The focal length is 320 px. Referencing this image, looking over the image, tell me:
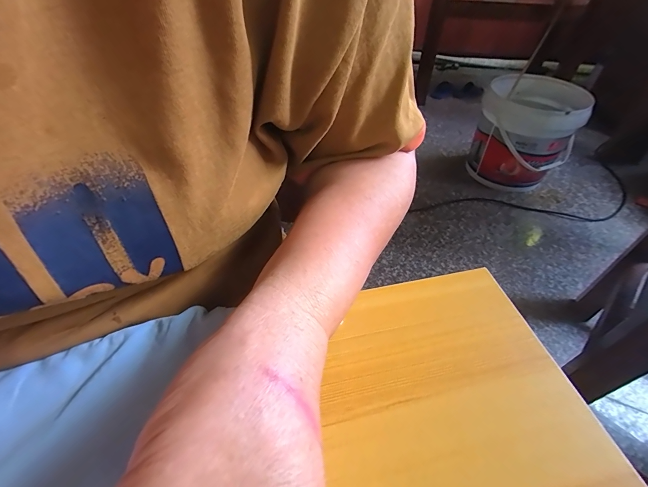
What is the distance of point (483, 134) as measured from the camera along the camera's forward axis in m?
1.10

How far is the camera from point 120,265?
14.5cm

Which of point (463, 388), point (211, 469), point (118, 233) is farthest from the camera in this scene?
point (463, 388)

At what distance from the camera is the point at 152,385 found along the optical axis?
165mm

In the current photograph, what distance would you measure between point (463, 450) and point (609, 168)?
5.277 feet

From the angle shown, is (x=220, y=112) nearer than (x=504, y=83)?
Yes

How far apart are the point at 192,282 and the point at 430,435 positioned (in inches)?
6.57

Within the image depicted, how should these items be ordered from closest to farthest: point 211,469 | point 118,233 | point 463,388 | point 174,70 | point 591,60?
point 211,469 < point 174,70 < point 118,233 < point 463,388 < point 591,60

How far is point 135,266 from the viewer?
0.15 m

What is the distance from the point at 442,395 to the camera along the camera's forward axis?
0.539ft

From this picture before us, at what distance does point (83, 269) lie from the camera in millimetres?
137

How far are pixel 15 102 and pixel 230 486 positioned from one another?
0.434 feet

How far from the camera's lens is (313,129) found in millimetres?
186

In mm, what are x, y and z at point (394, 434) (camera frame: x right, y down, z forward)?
(34, 91, 152)

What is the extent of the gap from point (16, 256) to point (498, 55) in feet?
7.90

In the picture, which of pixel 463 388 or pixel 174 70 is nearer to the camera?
pixel 174 70

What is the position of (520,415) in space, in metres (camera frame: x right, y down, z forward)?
(0.097, 0.085, 0.157)

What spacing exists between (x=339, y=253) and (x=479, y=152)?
1191 millimetres

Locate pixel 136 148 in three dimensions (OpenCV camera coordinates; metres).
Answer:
(-0.078, -0.039, 0.132)

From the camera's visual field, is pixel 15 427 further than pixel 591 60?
No

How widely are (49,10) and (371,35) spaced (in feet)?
0.43

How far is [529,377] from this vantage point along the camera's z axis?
16.9 cm

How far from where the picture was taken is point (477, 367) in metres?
0.17
